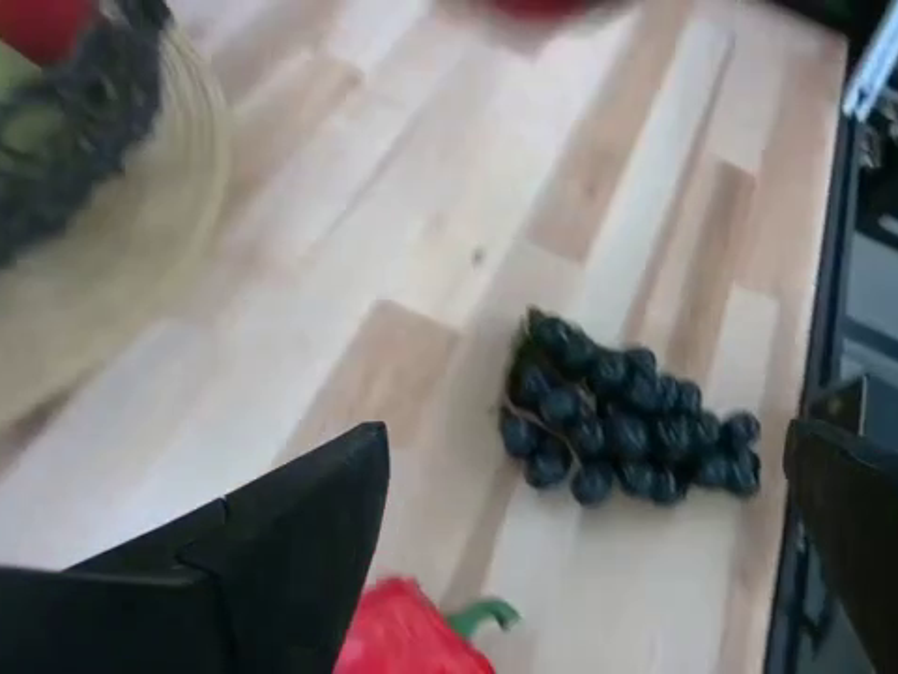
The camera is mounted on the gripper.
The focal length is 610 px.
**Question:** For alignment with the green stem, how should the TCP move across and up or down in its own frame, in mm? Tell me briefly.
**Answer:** You'd go 33 mm left and 104 mm down.

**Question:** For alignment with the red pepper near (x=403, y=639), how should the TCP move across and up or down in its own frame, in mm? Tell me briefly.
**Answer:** You'd go 48 mm left and 87 mm down.

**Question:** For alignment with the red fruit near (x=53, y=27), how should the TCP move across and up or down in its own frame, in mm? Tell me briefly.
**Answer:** You'd go 239 mm left and 99 mm up.

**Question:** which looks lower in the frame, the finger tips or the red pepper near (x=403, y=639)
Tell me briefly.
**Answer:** The red pepper near (x=403, y=639) is lower in the frame.

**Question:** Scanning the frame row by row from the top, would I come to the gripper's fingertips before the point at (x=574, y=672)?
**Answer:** Yes.

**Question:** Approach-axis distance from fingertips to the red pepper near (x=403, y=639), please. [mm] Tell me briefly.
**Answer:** Something like 40 mm.

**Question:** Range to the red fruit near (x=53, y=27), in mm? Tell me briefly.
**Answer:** The depth is 286 mm.

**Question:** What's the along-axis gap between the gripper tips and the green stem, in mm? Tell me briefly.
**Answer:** Around 65 mm forward.

